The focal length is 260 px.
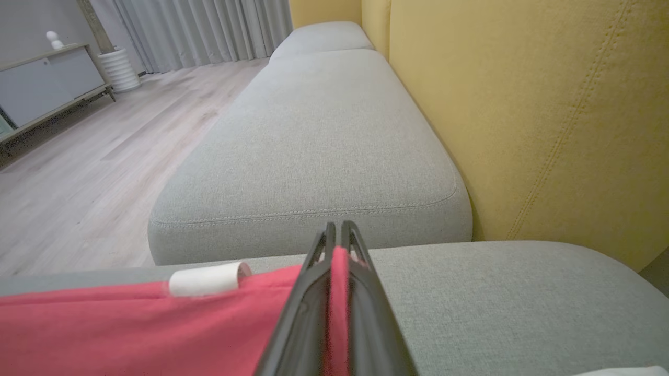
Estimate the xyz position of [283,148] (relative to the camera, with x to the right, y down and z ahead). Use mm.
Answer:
(-95, -111, 475)

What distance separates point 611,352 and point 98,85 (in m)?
3.19

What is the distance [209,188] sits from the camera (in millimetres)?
428

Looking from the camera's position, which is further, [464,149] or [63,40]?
[63,40]

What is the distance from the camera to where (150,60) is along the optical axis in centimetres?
299.8

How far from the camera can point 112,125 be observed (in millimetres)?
1805

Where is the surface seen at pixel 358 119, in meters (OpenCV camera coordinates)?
(0.051, -0.188, 0.542)

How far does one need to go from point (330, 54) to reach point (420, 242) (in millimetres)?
959

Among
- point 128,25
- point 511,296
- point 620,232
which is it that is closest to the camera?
point 511,296

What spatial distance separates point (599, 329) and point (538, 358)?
2.64 inches

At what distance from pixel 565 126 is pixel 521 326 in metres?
0.22

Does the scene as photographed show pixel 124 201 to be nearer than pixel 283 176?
No

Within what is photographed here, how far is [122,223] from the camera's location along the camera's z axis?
3.098 ft

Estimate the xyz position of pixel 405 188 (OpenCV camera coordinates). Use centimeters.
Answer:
(10.7, -3.1, 39.2)

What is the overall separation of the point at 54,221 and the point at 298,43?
142.1 cm

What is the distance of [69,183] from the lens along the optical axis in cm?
122.6

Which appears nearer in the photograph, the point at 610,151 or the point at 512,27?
the point at 610,151

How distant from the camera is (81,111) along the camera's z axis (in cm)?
218.5

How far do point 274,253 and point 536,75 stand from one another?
1.338 feet

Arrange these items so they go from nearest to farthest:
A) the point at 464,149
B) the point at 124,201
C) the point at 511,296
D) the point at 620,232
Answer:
the point at 511,296 < the point at 620,232 < the point at 464,149 < the point at 124,201

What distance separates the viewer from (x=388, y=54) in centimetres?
118.3

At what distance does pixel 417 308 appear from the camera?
223mm

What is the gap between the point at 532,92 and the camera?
0.29 metres
